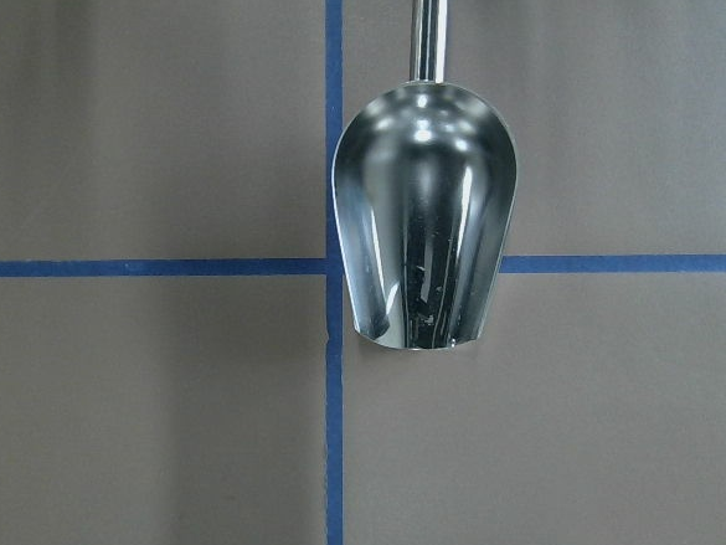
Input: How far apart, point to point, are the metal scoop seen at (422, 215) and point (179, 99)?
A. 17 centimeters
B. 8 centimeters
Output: A
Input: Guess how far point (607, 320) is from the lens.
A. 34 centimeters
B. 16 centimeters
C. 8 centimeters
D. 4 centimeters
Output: A
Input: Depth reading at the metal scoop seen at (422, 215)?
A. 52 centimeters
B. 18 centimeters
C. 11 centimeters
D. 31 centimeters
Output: D
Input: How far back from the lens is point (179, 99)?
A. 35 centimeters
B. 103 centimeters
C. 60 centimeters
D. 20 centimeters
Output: A
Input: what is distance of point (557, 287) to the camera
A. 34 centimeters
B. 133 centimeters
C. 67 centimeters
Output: A
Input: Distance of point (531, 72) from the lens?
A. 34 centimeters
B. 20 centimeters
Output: A
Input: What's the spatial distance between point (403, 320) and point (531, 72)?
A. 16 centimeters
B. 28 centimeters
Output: A
